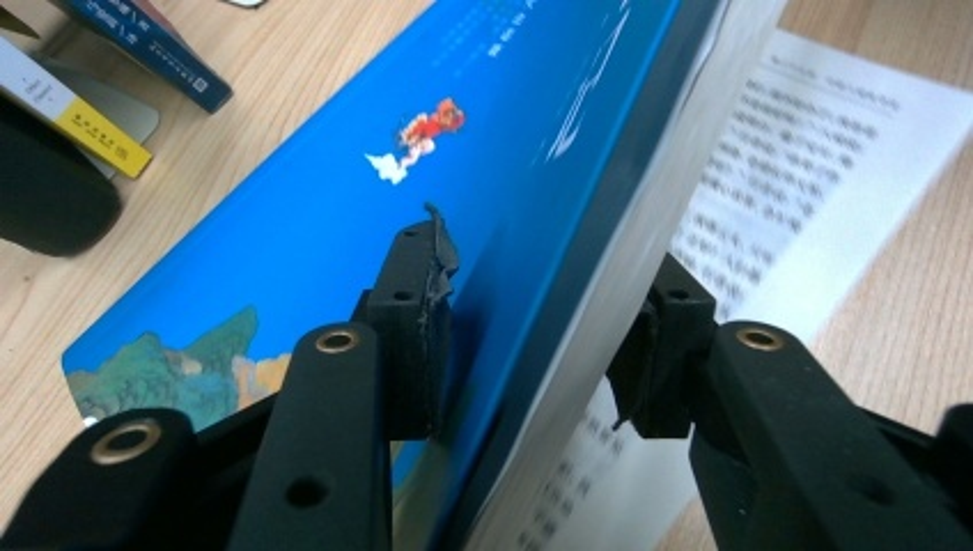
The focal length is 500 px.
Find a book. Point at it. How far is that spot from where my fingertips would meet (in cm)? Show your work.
Where the fingertips would meet: at (531, 304), depth ≈ 11.2 cm
Book: at (30, 86), depth ≈ 17.8 cm
Forward = object depth - fingertip depth = 17.8 - 11.2 = 6.6 cm
Right of the fingertips ≈ -17.4 cm
Down from the fingertips ≈ -7.5 cm
Total distance = √(forward² + right² + down²) = √(6.6² + (-17.4)² + (-7.5)²) = 20.1 cm
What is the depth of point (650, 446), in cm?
14.3
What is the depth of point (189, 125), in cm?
23.4
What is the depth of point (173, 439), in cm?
5.8
